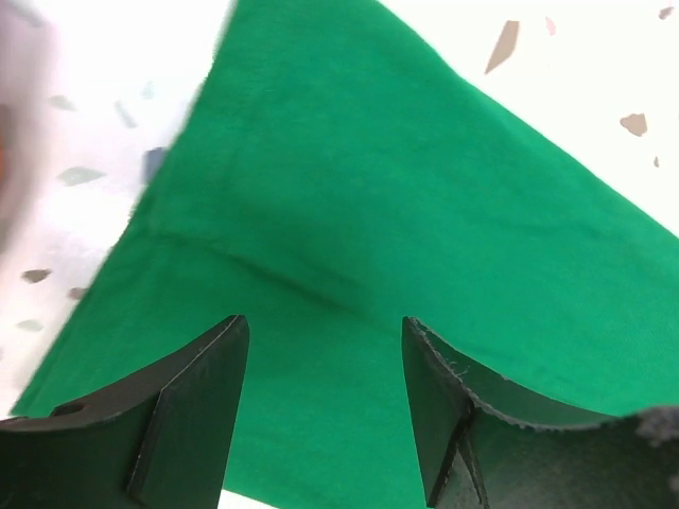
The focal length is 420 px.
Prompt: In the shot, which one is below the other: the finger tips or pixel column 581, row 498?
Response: pixel column 581, row 498

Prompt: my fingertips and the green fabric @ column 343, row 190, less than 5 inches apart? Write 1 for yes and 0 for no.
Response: 1

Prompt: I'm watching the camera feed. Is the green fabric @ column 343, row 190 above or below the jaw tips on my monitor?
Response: above

